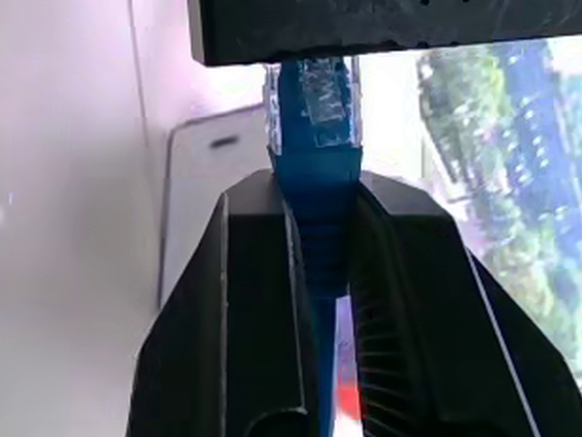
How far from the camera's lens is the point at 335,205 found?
0.290 ft

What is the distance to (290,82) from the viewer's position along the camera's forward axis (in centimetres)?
8.5

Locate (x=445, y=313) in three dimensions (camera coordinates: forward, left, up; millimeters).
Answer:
(69, -13, -8)

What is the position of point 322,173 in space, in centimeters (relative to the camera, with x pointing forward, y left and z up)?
(8.6, -0.3, 0.5)

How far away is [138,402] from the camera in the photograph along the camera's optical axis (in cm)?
6.5

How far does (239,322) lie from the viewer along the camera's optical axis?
6.8 centimetres

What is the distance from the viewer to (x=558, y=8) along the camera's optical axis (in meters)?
0.081

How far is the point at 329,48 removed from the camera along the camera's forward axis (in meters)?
0.077

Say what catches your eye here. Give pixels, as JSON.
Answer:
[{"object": "clear plug", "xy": [314, 101]}]

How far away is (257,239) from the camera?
75 mm

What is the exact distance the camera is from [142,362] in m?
0.069
